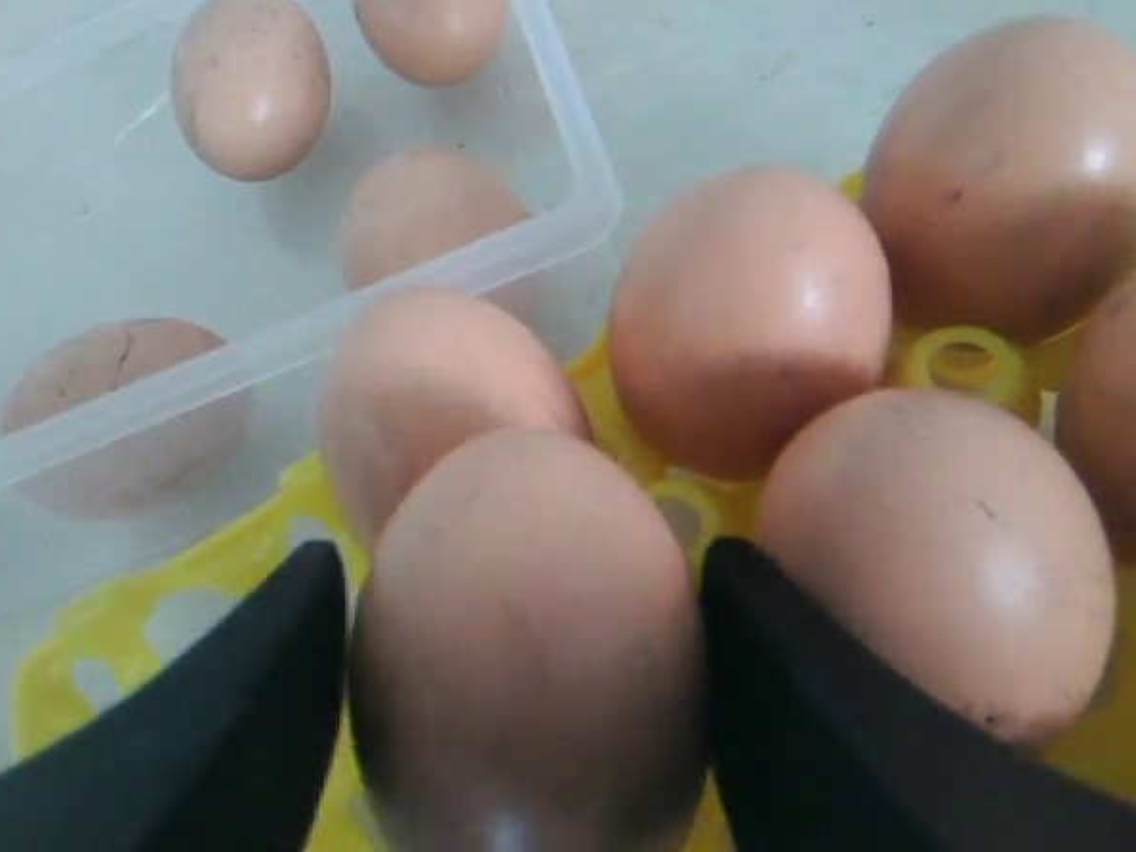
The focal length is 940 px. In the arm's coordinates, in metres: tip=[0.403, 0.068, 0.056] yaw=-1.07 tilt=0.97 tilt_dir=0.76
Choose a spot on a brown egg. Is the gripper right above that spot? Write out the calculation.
Brown egg: at (528, 656)
Going straight down, the gripper lands at: (518, 603)
Error right in the image ≈ 0.010 m
Error up in the image ≈ -0.013 m
Image right, in the arm's axes = (cos(yaw), sin(yaw)) = (cos(-1.07), sin(-1.07)) = (0.480, -0.877)
Image up, in the arm's axes = (-sin(yaw), cos(yaw)) = (0.877, 0.480)
Move = error right · image right + error up · image up = 0.010 · (0.480, -0.877) + (-0.013) · (0.877, 0.480) = (-0.007, -0.015) m
Target = tip + move = (0.403, 0.068) + (-0.007, -0.015) = (0.396, 0.053) m
Length of the move = √((-0.007)² + (-0.015)²) = 0.017 m
Lined up (within 0.02 m)? 0.017 < 0.02, so yes
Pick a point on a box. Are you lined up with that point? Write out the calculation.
Box: at (71, 214)
Going straight down, the gripper lands at: (518, 603)
Error right in the image ≈ -0.183 m
Error up in the image ≈ 0.170 m
Image right, in the arm's axes = (cos(yaw), sin(yaw)) = (cos(-1.07), sin(-1.07)) = (0.480, -0.877)
Image up, in the arm's axes = (-sin(yaw), cos(yaw)) = (0.877, 0.480)
Move = error right · image right + error up · image up = -0.183 · (0.480, -0.877) + 0.170 · (0.877, 0.480) = (0.061, 0.242) m
Target = tip + move = (0.403, 0.068) + (0.061, 0.242) = (0.464, 0.310) m
Length of the move = √(0.061² + 0.242²) = 0.250 m
Lined up (within 0.02 m)? 0.250 ≥ 0.02, so no
